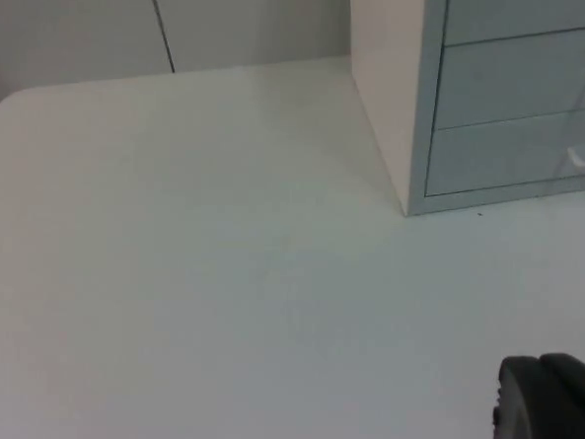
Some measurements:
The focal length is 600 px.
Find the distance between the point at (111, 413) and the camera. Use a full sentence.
Measured from the camera, the point at (111, 413) is 44.2 cm away.
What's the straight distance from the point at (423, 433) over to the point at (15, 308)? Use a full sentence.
The distance from the point at (423, 433) to the point at (15, 308) is 35.0 cm.
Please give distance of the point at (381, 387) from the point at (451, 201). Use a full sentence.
A straight line from the point at (381, 387) to the point at (451, 201) would be 20.0 cm long.
